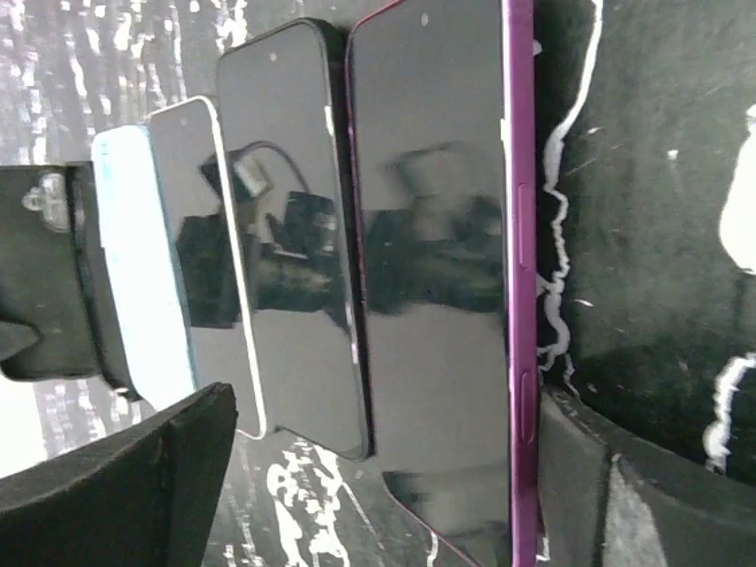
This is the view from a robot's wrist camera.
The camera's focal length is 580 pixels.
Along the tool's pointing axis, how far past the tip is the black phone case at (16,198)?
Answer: around 9 inches
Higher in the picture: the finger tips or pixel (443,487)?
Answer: the finger tips
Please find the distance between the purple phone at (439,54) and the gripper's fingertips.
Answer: around 3 inches
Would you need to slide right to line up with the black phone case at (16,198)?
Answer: no
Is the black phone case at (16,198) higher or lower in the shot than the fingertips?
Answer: higher
